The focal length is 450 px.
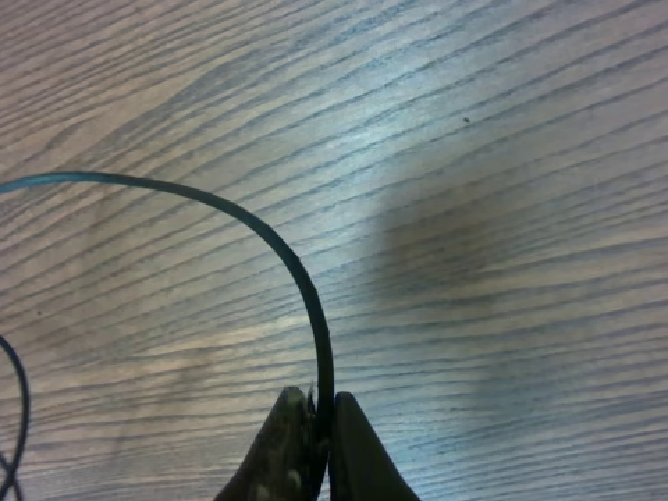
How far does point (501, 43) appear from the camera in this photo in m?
0.179

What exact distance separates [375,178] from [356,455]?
146 millimetres

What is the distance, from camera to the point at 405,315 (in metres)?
0.207

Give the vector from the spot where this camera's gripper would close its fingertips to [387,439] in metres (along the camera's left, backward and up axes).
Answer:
(-0.027, -0.125, -0.057)

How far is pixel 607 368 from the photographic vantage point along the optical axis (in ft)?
0.642

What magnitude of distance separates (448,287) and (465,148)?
0.061 meters

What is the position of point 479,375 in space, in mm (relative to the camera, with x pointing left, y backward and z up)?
(-66, -206, -57)

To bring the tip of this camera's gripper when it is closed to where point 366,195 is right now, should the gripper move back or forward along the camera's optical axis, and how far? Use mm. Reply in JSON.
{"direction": "forward", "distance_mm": 105}

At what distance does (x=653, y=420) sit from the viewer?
197mm

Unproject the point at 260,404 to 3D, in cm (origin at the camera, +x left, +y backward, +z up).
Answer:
(3.7, -22.9, -7.8)

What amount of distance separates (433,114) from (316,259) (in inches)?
3.20

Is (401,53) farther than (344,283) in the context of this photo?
No

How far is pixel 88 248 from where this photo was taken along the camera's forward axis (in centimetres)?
23.0

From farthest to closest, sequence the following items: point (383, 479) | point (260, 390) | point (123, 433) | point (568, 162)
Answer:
point (123, 433), point (260, 390), point (568, 162), point (383, 479)

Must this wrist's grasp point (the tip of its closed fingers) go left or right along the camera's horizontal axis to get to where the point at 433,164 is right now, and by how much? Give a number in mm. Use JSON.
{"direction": "right", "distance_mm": 44}

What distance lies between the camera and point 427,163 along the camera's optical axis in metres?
0.193

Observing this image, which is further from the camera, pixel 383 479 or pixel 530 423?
pixel 530 423

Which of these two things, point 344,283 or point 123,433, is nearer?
point 344,283

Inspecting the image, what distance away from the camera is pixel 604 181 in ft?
0.598

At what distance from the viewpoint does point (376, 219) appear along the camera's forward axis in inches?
7.92

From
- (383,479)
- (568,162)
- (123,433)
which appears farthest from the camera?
(123,433)

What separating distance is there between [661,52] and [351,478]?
195mm

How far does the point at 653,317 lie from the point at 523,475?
0.302ft

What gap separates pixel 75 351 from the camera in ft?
0.797

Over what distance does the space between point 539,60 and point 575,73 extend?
1.5 cm

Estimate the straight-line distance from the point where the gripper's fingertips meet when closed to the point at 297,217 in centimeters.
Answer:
12.4

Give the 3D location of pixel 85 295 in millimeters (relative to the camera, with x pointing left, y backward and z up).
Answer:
(131, -235, -24)
